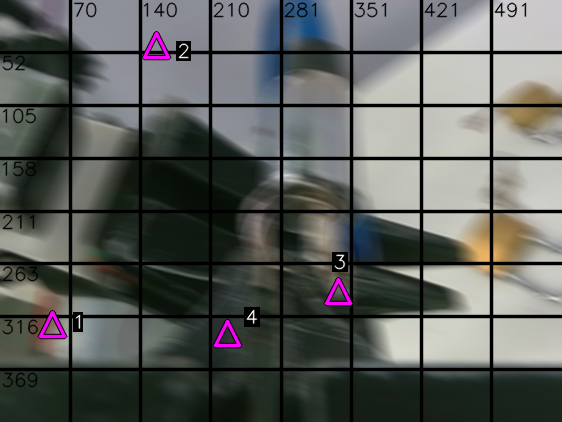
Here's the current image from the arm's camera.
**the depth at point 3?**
13.2 cm

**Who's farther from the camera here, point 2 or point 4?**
Point 2

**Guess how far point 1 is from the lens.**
100.7 cm

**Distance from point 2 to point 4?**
74.1 cm

